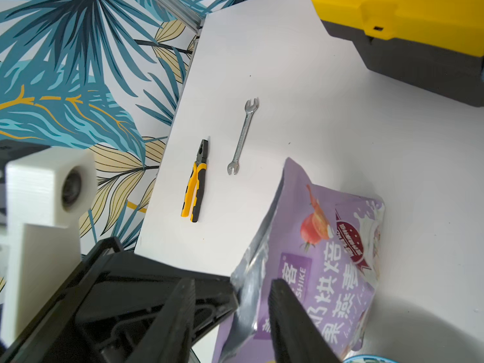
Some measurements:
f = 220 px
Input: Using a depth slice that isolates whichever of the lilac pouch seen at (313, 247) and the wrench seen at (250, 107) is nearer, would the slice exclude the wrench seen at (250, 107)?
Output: yes
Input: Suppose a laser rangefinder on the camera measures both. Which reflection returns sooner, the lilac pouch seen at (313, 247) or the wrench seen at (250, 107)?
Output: the lilac pouch
